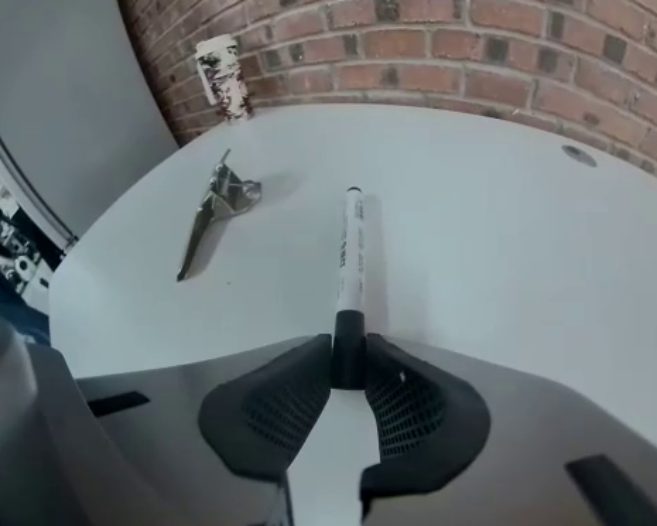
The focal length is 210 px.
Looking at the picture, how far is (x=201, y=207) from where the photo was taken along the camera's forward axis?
0.583 ft

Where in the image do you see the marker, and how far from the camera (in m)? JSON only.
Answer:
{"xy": [352, 255], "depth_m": 0.133}

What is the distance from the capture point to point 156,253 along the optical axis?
192 millimetres

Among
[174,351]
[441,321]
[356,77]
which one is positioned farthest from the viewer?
[356,77]

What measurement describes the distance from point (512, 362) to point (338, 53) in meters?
0.479

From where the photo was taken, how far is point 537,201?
0.136 metres

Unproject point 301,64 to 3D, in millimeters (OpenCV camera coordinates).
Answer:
(-64, -392, 320)

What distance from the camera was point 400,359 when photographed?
81mm

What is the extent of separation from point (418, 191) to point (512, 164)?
0.129 m

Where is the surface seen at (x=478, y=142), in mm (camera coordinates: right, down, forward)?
(186, -147, 202)

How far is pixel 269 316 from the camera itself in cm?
13.2

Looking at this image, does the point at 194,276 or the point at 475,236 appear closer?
the point at 475,236

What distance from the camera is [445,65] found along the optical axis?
0.723 feet

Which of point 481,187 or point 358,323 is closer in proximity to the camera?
point 358,323

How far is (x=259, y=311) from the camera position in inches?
5.32

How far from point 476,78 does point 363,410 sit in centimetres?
43.1

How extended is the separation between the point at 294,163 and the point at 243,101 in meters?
0.292

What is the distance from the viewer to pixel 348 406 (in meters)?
0.098
